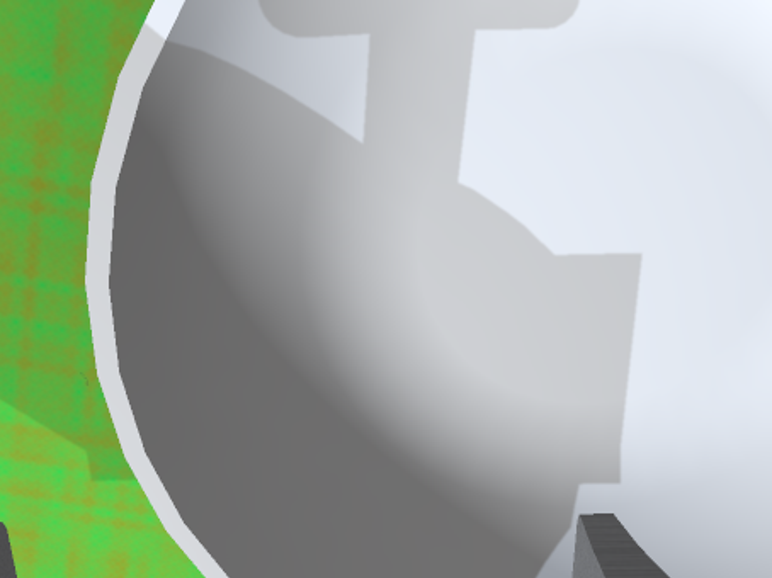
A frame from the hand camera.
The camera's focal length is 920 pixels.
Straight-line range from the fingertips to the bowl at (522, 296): 7.0 cm.
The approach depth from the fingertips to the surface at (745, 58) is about 6.1 cm.
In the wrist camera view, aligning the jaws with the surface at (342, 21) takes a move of 0.5 cm to the right and 5.5 cm up.
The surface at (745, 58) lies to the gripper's right.
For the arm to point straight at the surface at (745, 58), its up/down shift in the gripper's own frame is 4.8 cm up.
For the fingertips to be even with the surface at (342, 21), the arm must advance 4.9 cm.
